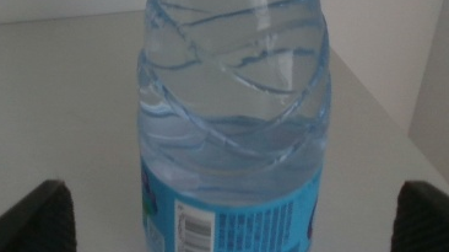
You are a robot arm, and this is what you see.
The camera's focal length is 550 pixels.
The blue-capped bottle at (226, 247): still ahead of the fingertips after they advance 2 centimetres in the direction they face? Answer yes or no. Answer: Yes.
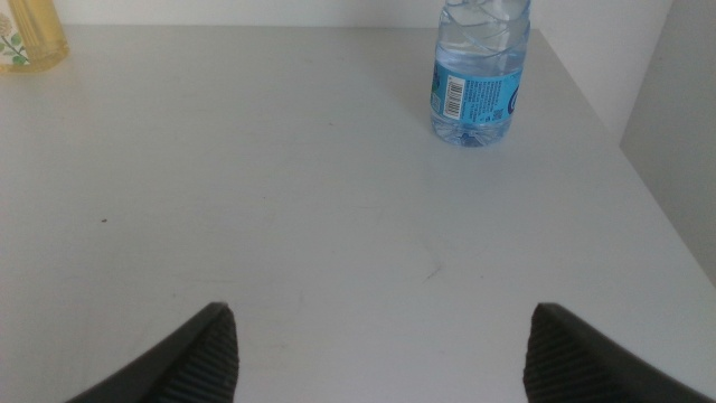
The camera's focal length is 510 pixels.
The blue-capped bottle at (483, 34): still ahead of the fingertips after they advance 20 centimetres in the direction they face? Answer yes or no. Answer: Yes.
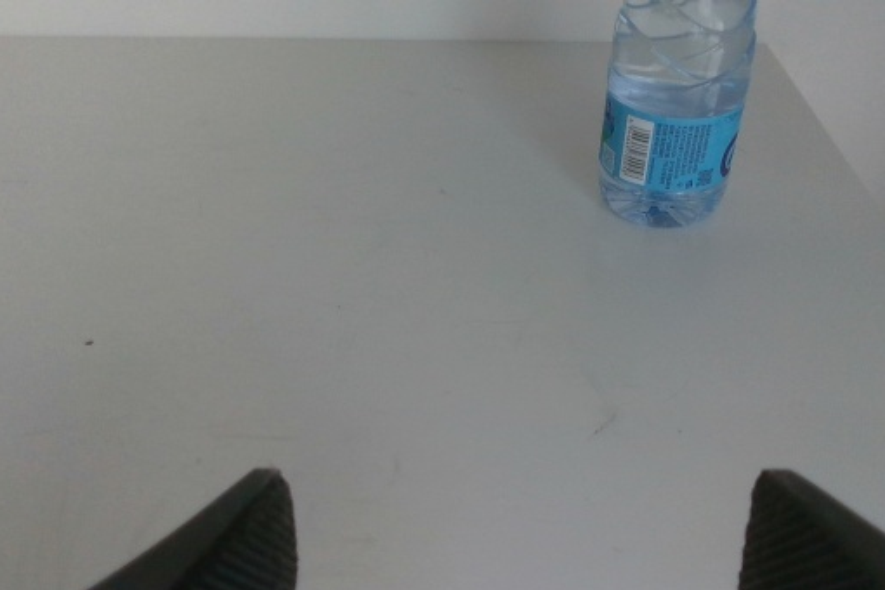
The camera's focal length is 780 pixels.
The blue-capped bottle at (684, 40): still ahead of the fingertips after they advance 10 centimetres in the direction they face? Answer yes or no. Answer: Yes.
